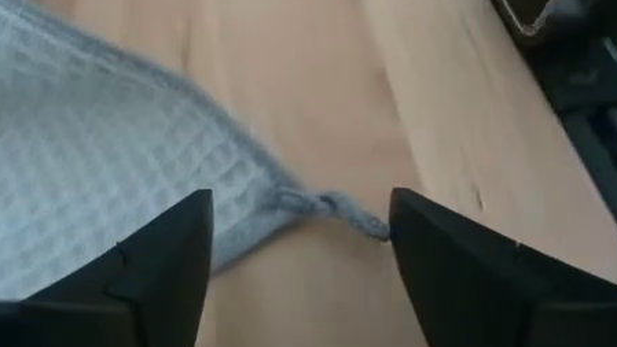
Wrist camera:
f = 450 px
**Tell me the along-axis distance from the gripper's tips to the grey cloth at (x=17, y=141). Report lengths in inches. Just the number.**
1.6

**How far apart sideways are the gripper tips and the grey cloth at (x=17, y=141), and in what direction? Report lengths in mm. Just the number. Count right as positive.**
-92

